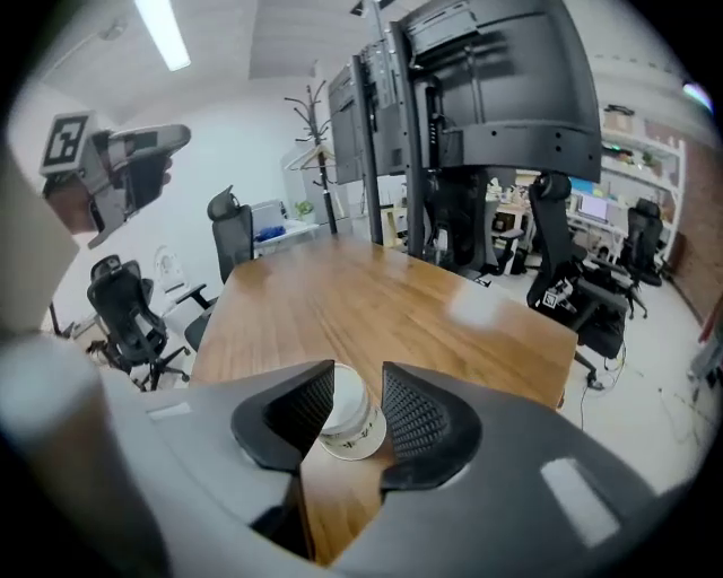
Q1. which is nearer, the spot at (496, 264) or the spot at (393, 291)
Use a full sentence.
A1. In this photo, of the spot at (496, 264) and the spot at (393, 291), the one closer to the camera is the spot at (393, 291).

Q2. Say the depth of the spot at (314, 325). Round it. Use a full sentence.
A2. The spot at (314, 325) has a depth from the camera of 29 cm.

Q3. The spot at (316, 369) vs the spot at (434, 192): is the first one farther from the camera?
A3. No

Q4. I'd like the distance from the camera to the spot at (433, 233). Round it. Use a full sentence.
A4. The spot at (433, 233) is at a depth of 101 cm.

